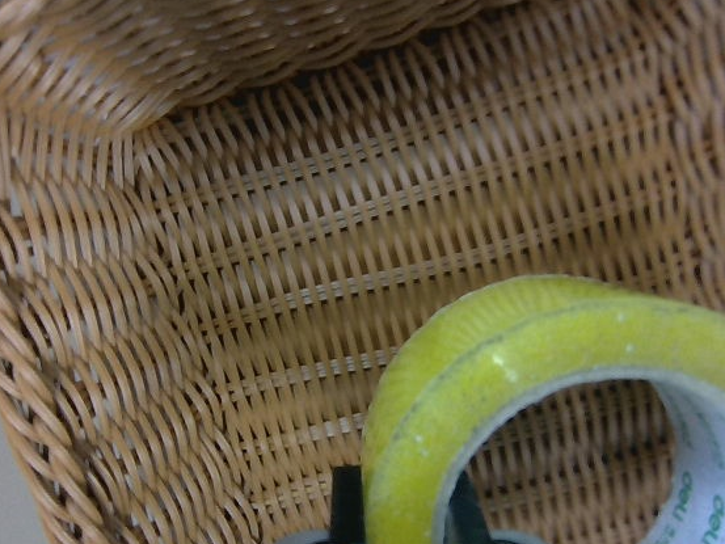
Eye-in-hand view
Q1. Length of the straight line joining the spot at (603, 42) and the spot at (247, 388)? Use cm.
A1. 16.9

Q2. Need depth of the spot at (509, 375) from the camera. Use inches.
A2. 4.8

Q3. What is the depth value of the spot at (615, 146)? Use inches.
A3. 8.2

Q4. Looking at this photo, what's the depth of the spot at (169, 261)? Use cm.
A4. 21.0

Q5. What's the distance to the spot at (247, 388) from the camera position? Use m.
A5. 0.216

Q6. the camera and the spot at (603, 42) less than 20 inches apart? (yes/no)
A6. yes

